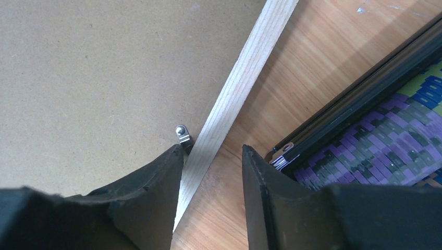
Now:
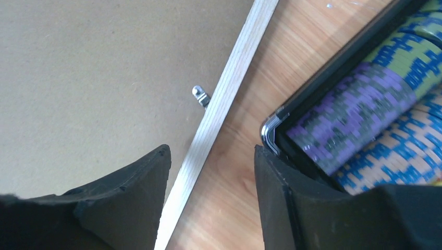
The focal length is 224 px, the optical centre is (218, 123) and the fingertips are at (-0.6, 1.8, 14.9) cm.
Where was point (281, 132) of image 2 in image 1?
[287, 173]
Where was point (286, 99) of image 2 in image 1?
[297, 126]
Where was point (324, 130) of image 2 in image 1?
[338, 178]
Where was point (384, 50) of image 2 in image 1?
[432, 84]
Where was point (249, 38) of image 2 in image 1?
[249, 64]
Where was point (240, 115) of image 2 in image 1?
[241, 137]
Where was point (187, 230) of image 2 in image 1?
[178, 249]
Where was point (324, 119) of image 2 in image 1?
[340, 165]
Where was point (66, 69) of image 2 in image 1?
[37, 94]
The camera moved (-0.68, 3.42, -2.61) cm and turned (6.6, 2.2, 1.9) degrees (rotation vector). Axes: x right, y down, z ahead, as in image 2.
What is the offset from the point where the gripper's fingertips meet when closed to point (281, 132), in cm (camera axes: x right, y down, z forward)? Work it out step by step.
Match in image 1: (287, 173)
Lens distortion: small
Corrected for the turn = (287, 173) rotated by (-6.6, -2.2, -1.9) degrees = (282, 198)
Shift in y = 198 - 132 = 66 px
Pixels from centre = 198 - 123 = 75 px
Depth = (focal length * move down - pixels from centre * move ahead) / shift = (224 * 3.42 - 75 * (-2.61)) / 66 = (766.08 - (-195.75)) / 66 = 961.83 / 66 = 14.6 cm
Right of the camera = (x - centre x) * depth / focal length = (281 - 218) * 14.6 / 224 = 4.1 cm
Down from the camera = (y - centre y) * depth / focal length = (132 - 123) * 14.6 / 224 = 0.6 cm
Offset = (right, down, depth) - fingertips = (4.1, 0.6, 14.6) - (-0.6, 1.8, 14.9) = (4.7, -1.2, -0.3) cm
Between the fingers? maybe
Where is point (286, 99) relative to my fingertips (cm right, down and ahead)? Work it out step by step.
Match in image 1: (297, 126)
Lens distortion: small
Corrected for the turn = (297, 126) rotated by (-6.6, -2.2, -1.9) degrees = (288, 149)
Shift in y = 149 - 99 = 50 px
Pixels from centre = 149 - 123 = 26 px
Depth = (focal length * move down - pixels from centre * move ahead) / shift = (224 * 3.42 - 26 * (-2.61)) / 50 = (766.08 - (-67.86)) / 50 = 833.94 / 50 = 16.7 cm
Right of the camera = (x - centre x) * depth / focal length = (286 - 218) * 16.7 / 224 = 5.1 cm
Down from the camera = (y - centre y) * depth / focal length = (99 - 123) * 16.7 / 224 = -1.8 cm
Offset = (right, down, depth) - fingertips = (5.1, -1.8, 16.7) - (-0.6, 1.8, 14.9) = (5.7, -3.6, 1.8) cm
Between the fingers? no
